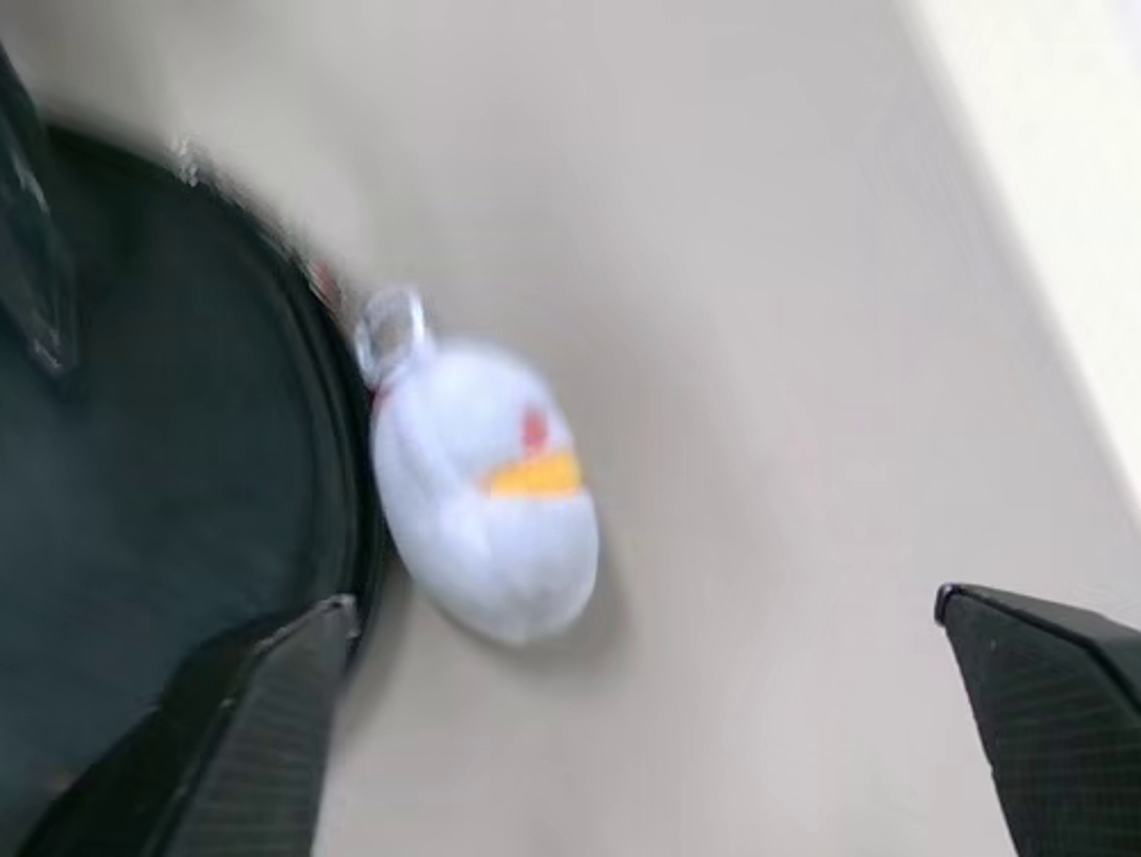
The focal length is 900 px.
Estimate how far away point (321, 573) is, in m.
0.216
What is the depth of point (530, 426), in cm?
20.3
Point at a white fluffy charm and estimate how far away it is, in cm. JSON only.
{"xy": [476, 464], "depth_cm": 19.7}
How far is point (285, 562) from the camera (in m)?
0.212
